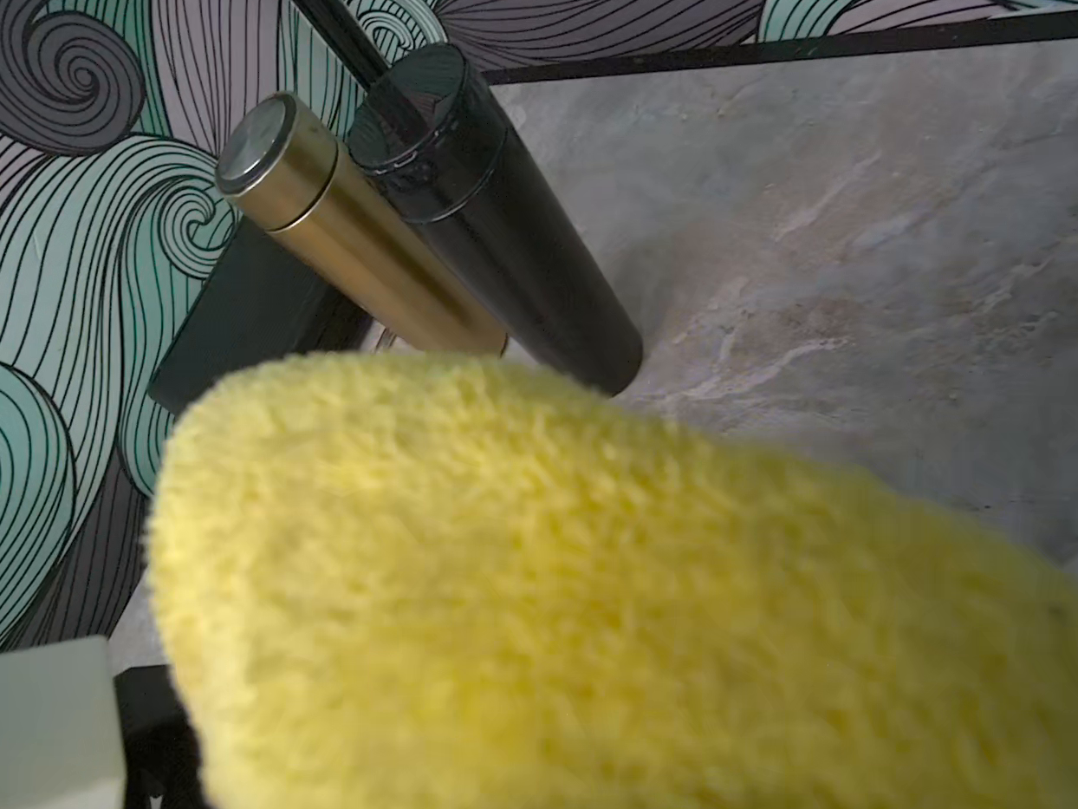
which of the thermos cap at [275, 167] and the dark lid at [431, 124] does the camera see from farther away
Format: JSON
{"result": "thermos cap"}
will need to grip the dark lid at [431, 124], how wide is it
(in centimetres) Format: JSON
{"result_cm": 6}
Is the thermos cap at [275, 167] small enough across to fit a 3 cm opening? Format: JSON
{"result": false}
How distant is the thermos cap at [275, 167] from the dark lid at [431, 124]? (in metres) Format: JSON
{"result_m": 0.11}
